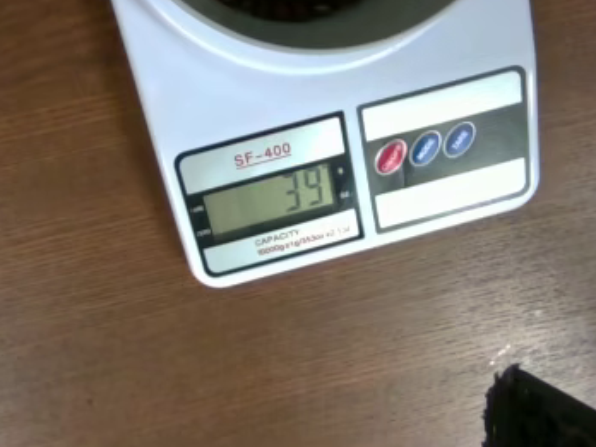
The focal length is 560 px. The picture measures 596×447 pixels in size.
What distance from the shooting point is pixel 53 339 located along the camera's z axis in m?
0.244

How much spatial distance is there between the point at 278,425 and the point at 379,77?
0.171 metres

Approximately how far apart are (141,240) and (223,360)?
0.070 metres

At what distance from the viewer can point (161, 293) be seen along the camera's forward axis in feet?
0.811

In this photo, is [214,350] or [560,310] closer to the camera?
[214,350]

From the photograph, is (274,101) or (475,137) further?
(475,137)

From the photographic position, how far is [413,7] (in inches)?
6.27

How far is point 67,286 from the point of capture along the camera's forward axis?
0.238 metres

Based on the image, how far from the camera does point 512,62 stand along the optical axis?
224 mm

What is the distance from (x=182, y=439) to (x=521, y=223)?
0.190 metres

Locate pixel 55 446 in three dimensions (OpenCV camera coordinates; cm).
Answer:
(-11.6, 10.7, 25.9)

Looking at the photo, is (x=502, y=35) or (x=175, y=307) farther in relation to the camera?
(x=175, y=307)

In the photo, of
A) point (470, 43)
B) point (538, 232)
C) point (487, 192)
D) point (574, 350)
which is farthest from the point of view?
point (574, 350)

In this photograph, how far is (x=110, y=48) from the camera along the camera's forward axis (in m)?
0.215

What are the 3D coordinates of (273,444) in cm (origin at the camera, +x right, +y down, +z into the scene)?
(-1.3, 10.9, 27.9)

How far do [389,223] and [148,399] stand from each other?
0.455 ft

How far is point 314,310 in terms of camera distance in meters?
0.263

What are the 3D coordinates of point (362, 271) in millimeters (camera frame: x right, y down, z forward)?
(29, 22, 262)

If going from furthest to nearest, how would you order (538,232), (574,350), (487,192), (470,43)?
1. (574,350)
2. (538,232)
3. (487,192)
4. (470,43)

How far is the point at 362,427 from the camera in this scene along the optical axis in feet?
0.936

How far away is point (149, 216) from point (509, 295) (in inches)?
6.84

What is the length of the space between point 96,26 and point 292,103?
0.277ft

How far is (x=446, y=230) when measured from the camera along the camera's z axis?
0.864 feet
